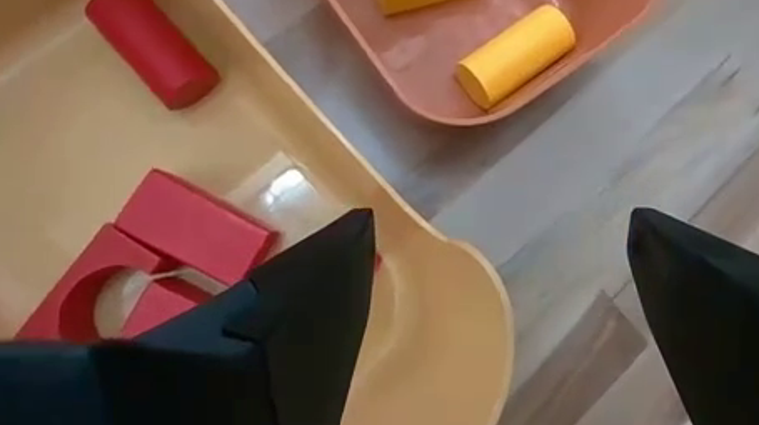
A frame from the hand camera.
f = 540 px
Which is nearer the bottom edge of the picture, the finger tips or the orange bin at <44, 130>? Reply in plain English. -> The finger tips are nearer the bottom of the picture than the orange bin at <44, 130>.
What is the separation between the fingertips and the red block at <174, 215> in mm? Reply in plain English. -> I'd put it at 184 mm.
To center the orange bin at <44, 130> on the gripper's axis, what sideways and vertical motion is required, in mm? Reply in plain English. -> Move the gripper 210 mm to the left and 28 mm down.
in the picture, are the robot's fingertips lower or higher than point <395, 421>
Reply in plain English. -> In the picture, the robot's fingertips appear higher than point <395, 421>.
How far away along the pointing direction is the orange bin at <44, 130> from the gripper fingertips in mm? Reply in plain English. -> It's 151 mm.
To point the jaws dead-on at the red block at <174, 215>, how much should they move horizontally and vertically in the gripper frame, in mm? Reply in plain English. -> Aligning the claw with the red block at <174, 215> in the gripper's own frame takes 133 mm to the left and 55 mm down.
